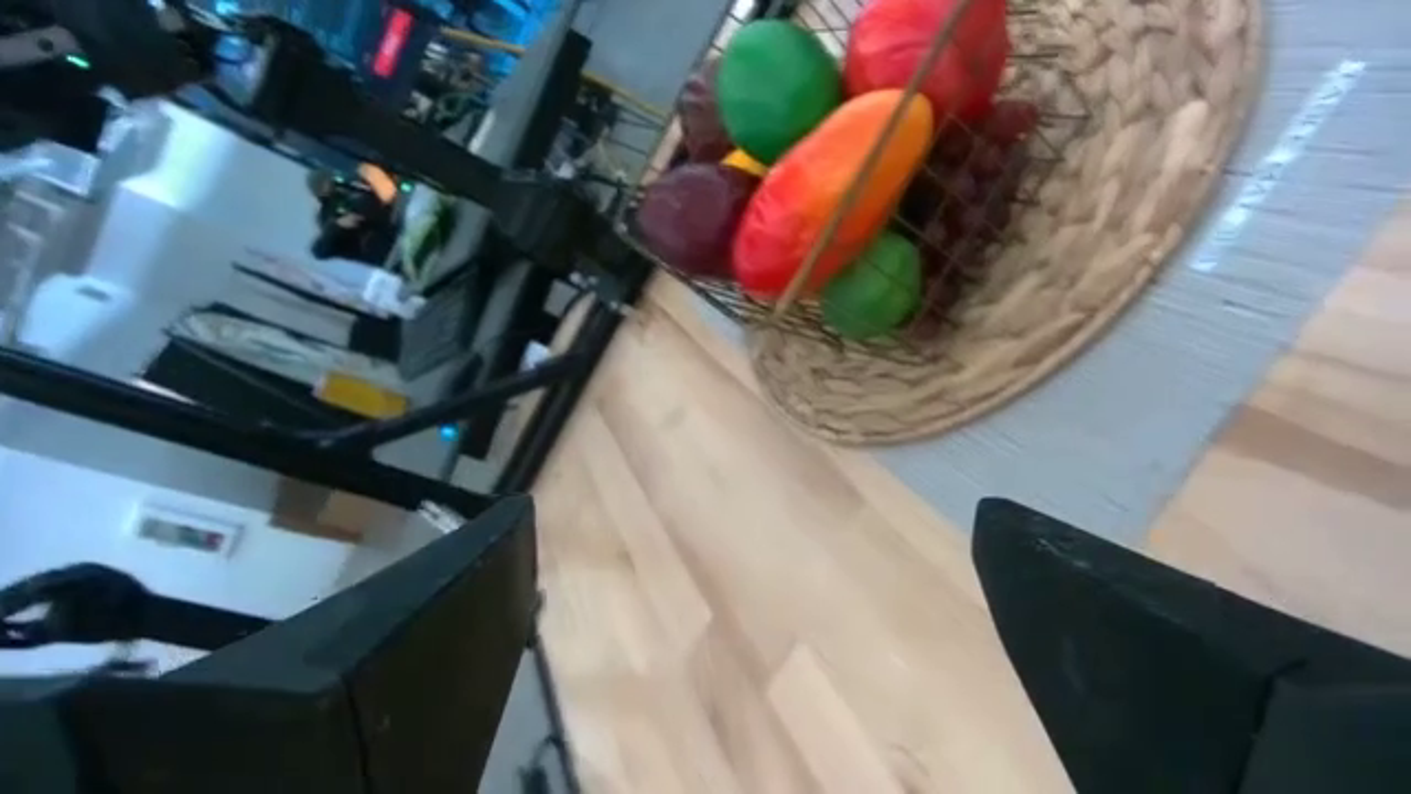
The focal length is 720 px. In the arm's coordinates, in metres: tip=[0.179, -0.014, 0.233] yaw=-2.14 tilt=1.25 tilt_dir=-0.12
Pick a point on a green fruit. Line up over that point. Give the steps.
Green fruit: at (874, 290)
Going straight down, the gripper lands at: (1360, 754)
Gap right in the picture: about -0.078 m
Gap up in the picture: about 0.222 m
Picture right, in the arm's axes = (cos(yaw), sin(yaw)) = (cos(-2.14), sin(-2.14)) = (-0.539, -0.842)
Picture up, in the arm's axes = (-sin(yaw), cos(yaw)) = (0.842, -0.539)
Move = gap right * picture right + gap up * picture up = -0.078 * (-0.539, -0.842) + 0.222 * (0.842, -0.539) = (0.229, -0.054) m
Target = tip + move = (0.179, -0.014) + (0.229, -0.054) = (0.408, -0.068) m
Length of the move = sqrt(0.229^2 + (-0.054)^2) = 0.235 m
Lined up already (within 0.02 m)? 0.235 >= 0.02, so no
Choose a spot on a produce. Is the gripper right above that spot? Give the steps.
Produce: at (805, 184)
Going straight down, the gripper lands at: (1360, 754)
Gap right in the picture: about -0.058 m
Gap up in the picture: about 0.236 m
Picture right, in the arm's axes = (cos(yaw), sin(yaw)) = (cos(-2.14), sin(-2.14)) = (-0.539, -0.842)
Picture up, in the arm's axes = (-sin(yaw), cos(yaw)) = (0.842, -0.539)
Move = gap right * picture right + gap up * picture up = -0.058 * (-0.539, -0.842) + 0.236 * (0.842, -0.539) = (0.230, -0.078) m
Target = tip + move = (0.179, -0.014) + (0.230, -0.078) = (0.409, -0.092) m
Length of the move = sqrt(0.230^2 + (-0.078)^2) = 0.243 m
Lined up (within 0.02 m)? 0.243 >= 0.02, so no
